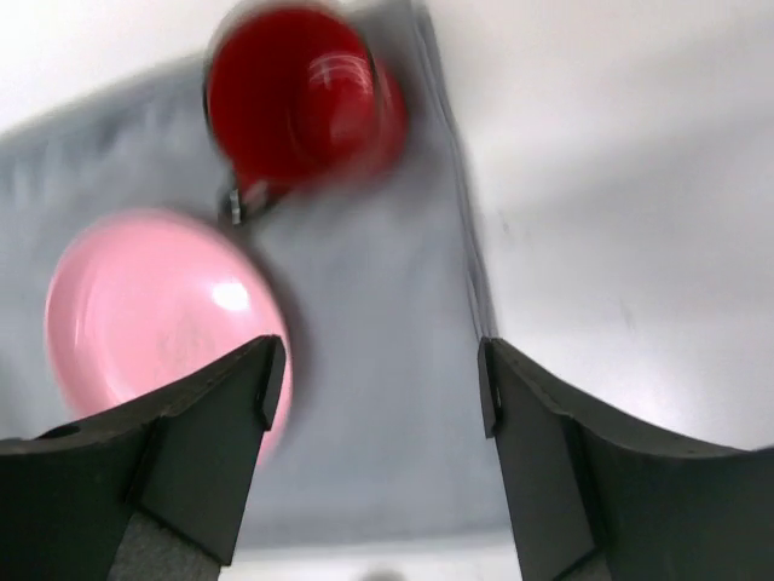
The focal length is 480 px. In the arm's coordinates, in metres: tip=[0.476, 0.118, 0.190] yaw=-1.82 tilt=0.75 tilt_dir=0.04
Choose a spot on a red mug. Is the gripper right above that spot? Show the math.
Red mug: at (305, 111)
Spot straight below the gripper: (455, 277)
Gap right in the image ≈ -0.091 m
Gap up in the image ≈ 0.102 m
Image right, in the arm's axes = (cos(yaw), sin(yaw)) = (cos(-1.82), sin(-1.82)) = (-0.247, -0.969)
Image up, in the arm's axes = (-sin(yaw), cos(yaw)) = (0.969, -0.247)
Move = gap right · image right + gap up · image up = -0.091 · (-0.247, -0.969) + 0.102 · (0.969, -0.247) = (0.121, 0.063) m
Goal = tip + move = (0.476, 0.118) + (0.121, 0.063) = (0.597, 0.181) m
Length of the move = √(0.121² + 0.063²) = 0.136 m
Lined up (within 0.02 m)? 0.136 ≥ 0.02, so no
